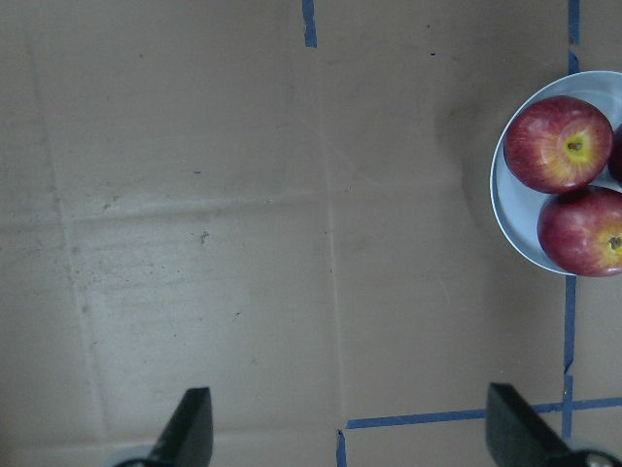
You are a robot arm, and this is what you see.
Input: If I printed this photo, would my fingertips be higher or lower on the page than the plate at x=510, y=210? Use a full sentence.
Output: The fingertips are lower in the photo.
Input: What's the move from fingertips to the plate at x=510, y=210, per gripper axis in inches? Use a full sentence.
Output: Measured from the fingertips in the gripper frame, the plate at x=510, y=210 lies 6.7 in to the right, 2.1 in up and 10.6 in forward.
